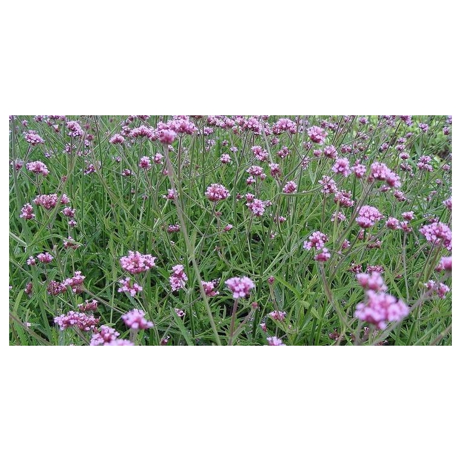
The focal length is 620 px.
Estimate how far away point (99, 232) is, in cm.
103.4
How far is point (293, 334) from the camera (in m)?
0.83
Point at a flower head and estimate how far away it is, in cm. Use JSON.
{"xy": [137, 262], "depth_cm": 73.8}
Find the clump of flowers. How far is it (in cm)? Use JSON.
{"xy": [381, 309], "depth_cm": 57.7}
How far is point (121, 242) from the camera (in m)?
0.97
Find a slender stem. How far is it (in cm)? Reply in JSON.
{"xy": [190, 245], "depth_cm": 69.9}
